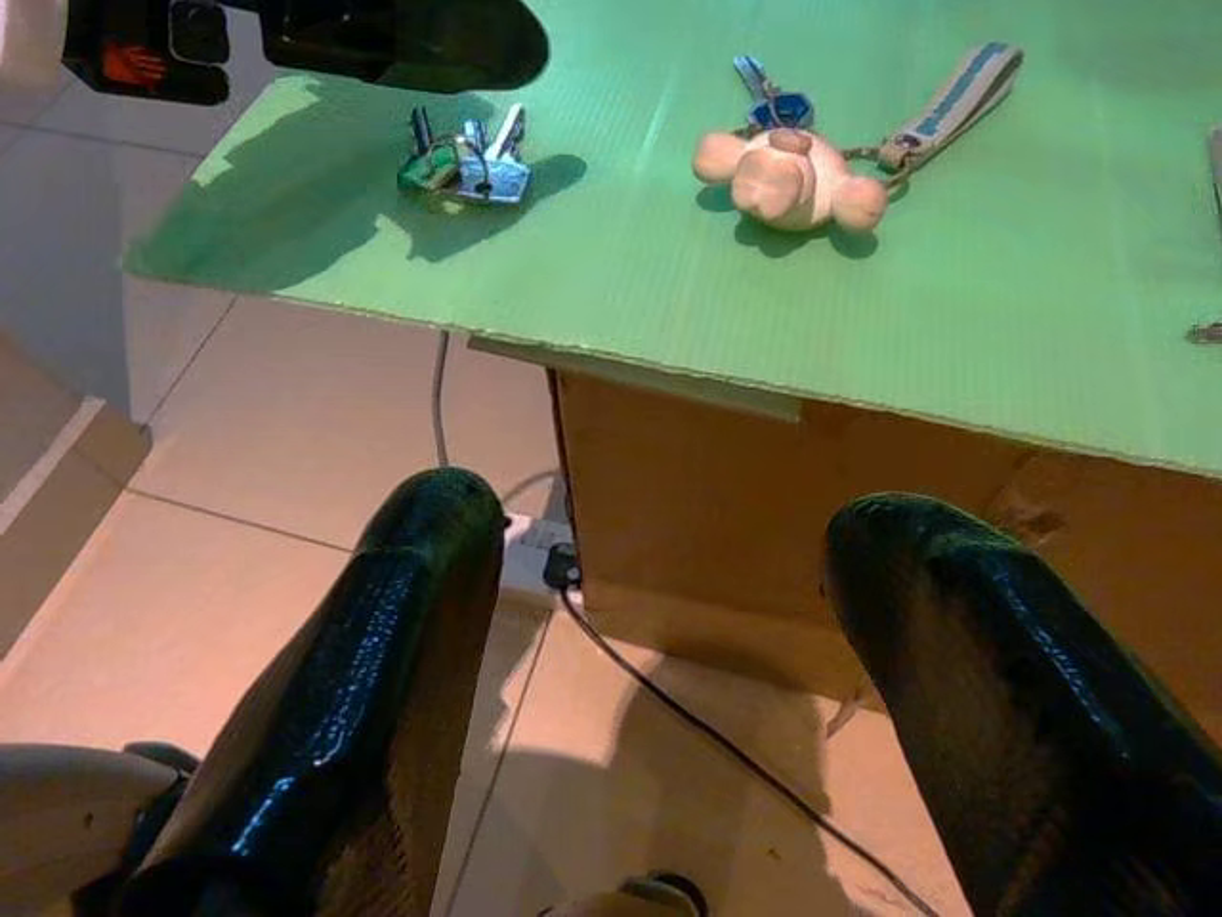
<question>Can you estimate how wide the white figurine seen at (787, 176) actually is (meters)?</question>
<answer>0.028 meters</answer>
